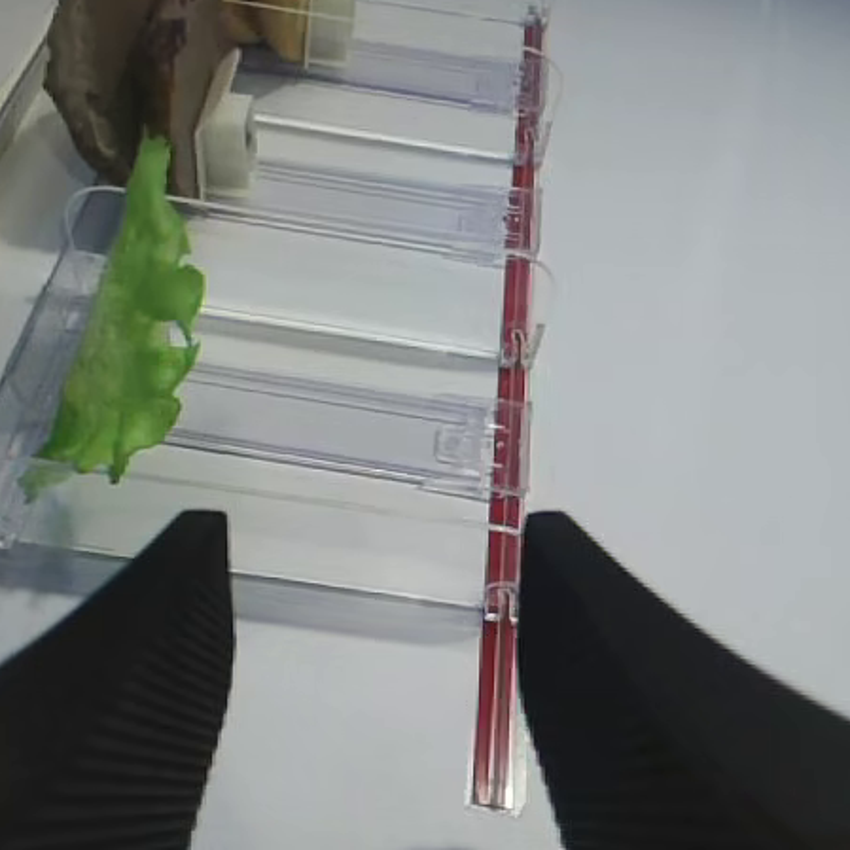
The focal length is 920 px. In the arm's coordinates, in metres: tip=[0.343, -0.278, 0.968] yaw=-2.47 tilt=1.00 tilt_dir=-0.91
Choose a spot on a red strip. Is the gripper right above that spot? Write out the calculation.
Red strip: pixel (508, 415)
Spot straight below the gripper: (358, 814)
Gap right in the image ≈ 0.055 m
Gap up in the image ≈ 0.138 m
Image right, in the arm's axes = (cos(yaw), sin(yaw)) = (cos(-2.47), sin(-2.47)) = (-0.783, -0.622)
Image up, in the arm's axes = (-sin(yaw), cos(yaw)) = (0.622, -0.783)
Move = gap right × image right + gap up × image up = 0.055 × (-0.783, -0.622) + 0.138 × (0.622, -0.783) = (0.043, -0.142) m
New position = tip + move = (0.343, -0.278) + (0.043, -0.142) = (0.386, -0.420) m
Length of the move = √(0.043² + (-0.142)²) = 0.148 m
Lined up (within 0.02 m)? 0.148 ≥ 0.02, so no
